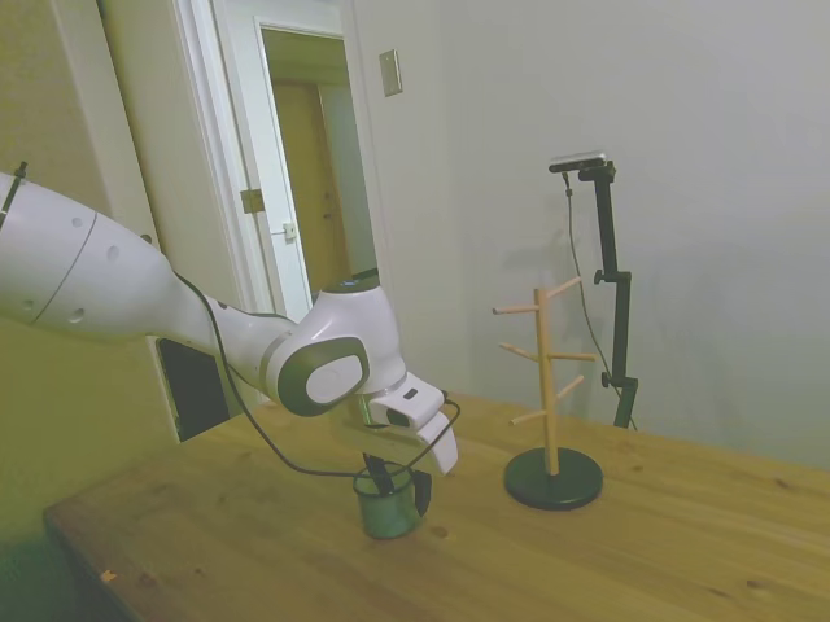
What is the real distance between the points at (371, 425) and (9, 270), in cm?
41.6
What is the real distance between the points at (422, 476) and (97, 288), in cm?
45.3
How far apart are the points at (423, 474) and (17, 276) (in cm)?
50.2
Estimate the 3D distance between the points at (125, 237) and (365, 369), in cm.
27.7
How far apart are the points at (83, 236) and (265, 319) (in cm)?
26.1
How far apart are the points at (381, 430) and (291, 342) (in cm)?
19.5
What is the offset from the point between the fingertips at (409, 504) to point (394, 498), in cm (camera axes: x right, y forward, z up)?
-2.1, 1.3, 0.5
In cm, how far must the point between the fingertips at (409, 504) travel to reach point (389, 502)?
3.0
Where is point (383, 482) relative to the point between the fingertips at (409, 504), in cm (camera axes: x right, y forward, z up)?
-3.8, -0.4, 3.4
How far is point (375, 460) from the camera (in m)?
0.722
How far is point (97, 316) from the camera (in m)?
0.412
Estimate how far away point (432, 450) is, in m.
0.617
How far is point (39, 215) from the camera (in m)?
0.380
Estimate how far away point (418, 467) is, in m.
0.669
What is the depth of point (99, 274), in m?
0.403
